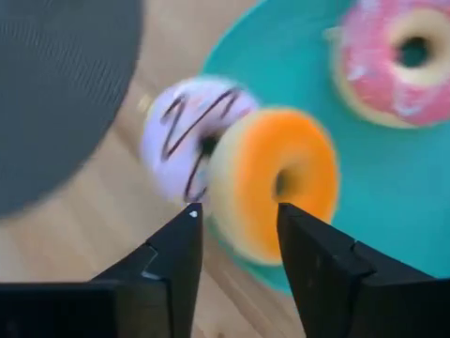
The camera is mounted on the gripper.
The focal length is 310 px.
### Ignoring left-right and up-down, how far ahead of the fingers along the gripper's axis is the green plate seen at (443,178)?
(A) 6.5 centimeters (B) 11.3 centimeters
A

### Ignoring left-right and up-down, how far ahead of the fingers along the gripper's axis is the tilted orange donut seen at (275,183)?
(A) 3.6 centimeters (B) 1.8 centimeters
A

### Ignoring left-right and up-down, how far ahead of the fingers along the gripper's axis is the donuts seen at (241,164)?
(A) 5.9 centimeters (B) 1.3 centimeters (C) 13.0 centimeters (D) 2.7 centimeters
D

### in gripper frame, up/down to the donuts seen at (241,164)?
up 1.1 centimeters

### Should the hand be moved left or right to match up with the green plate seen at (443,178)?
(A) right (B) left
A

